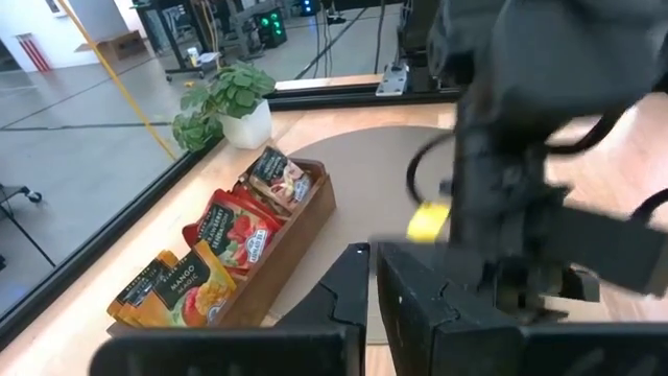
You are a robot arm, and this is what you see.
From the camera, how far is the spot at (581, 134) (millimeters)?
~457 mm
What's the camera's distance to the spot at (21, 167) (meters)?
~2.823 m
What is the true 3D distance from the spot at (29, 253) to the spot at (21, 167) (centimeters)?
~146.2 cm
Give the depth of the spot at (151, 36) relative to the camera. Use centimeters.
~446.5 cm
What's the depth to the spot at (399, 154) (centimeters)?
~49.4 cm
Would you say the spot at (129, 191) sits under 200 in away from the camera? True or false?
True
